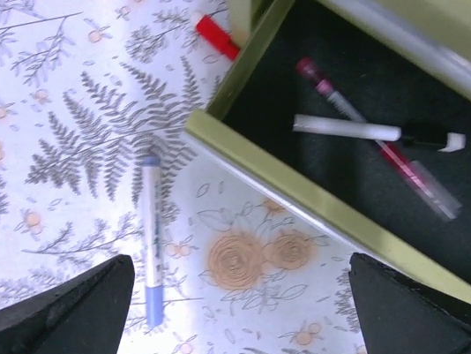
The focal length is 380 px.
If a robot used the red-capped pen located at (209,30)'s position as its estimate of where the pink pen located at (437,198) is, which way would that estimate be off in the image, right or left?
left
Suppose a tracker confused the two and placed the pink pen located at (437,198) at the red-capped pen located at (209,30)'s location. In the image, is its error toward the right or left?
left
